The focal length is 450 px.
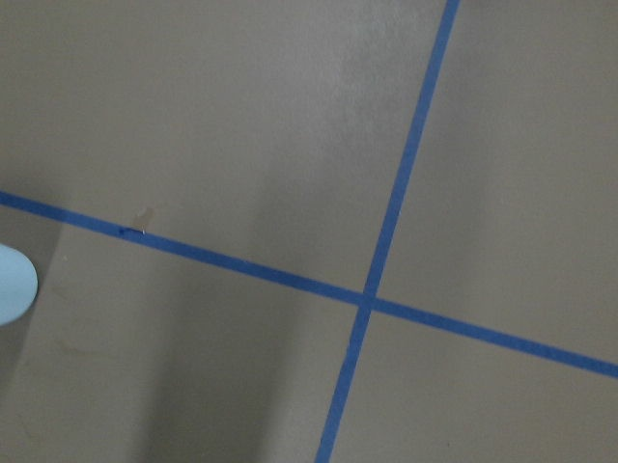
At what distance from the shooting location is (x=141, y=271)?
32.2cm

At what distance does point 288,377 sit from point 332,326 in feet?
0.157

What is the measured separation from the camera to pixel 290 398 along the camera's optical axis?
0.316 m

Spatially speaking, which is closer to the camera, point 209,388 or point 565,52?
point 209,388

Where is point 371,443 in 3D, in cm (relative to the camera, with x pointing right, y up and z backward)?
(4.4, -15.1, -31.5)

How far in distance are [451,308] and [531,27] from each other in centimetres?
22.5

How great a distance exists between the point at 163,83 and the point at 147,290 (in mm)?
155

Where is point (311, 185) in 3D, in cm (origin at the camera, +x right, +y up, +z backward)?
(0.2, 3.3, -32.9)

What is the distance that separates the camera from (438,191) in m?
0.331

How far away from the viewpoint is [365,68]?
33.8cm

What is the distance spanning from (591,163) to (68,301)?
0.399 m

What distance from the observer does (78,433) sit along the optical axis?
31.2cm

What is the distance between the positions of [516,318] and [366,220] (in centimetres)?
13.0

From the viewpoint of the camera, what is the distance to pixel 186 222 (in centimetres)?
32.6

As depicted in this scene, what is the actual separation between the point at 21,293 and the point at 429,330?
287mm

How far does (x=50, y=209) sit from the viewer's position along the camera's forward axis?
0.324m

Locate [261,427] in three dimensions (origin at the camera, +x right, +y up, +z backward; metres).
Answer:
(-0.034, -0.140, -0.314)

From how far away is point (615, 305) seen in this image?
32.6cm

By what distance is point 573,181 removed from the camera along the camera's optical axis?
333mm

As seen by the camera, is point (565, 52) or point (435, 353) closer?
point (435, 353)
